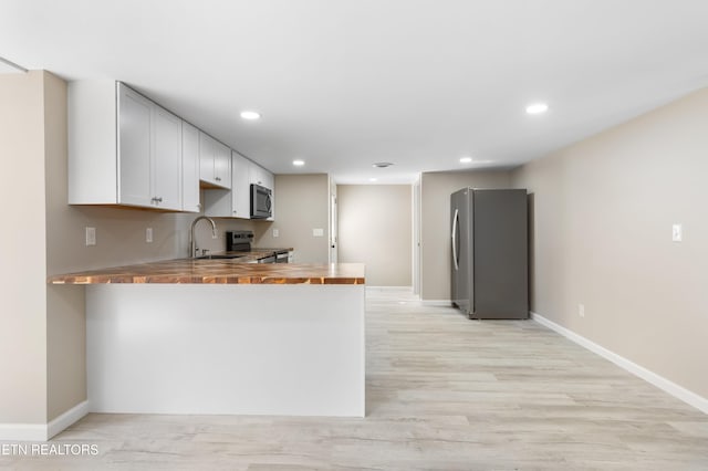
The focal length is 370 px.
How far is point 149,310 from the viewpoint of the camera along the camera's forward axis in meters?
2.46

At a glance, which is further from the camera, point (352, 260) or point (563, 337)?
point (352, 260)

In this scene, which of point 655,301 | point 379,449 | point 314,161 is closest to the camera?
point 379,449

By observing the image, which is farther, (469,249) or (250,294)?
(469,249)

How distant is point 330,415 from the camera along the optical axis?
2.42m

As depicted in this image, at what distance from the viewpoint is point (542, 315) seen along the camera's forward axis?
15.8ft

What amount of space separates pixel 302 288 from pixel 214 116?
161 cm

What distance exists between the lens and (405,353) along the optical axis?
366cm

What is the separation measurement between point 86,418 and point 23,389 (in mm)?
427

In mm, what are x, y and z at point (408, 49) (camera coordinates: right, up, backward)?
(278, 945, -1896)

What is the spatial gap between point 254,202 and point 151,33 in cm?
309

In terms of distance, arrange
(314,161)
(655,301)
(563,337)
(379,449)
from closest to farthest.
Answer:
(379,449), (655,301), (563,337), (314,161)

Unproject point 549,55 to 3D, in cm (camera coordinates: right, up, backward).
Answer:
(103, 95, -198)

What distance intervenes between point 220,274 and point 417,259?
206 inches

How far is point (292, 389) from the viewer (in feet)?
8.02

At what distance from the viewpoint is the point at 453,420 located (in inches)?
93.4

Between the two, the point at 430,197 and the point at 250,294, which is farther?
the point at 430,197

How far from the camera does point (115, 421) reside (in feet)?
7.72

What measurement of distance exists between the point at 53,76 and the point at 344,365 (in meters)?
2.48

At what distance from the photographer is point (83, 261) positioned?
2379mm

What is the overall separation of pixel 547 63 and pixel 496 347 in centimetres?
278

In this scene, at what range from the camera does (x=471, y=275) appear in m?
5.05

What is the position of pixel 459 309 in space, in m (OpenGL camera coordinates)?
(1.61, -1.12, -5.68)
